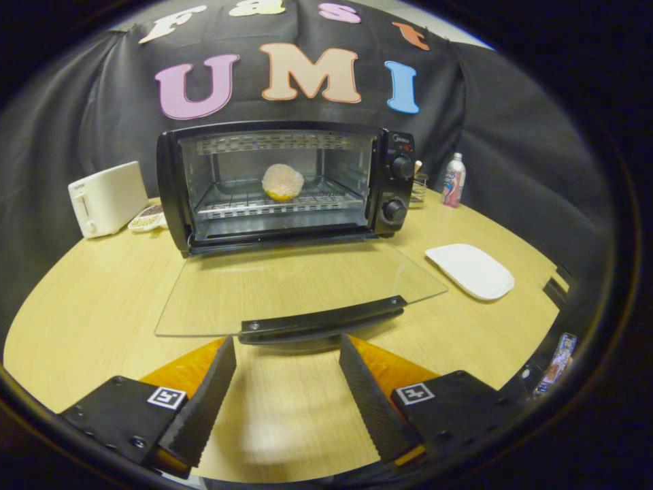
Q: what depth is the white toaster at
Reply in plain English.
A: It's about 11.3 inches away.
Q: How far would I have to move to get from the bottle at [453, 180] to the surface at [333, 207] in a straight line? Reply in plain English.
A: ~20.0 inches
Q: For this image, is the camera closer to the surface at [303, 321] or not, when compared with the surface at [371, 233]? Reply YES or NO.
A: YES.
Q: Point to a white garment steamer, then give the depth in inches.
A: I don't see the white garment steamer anywhere in the frame.
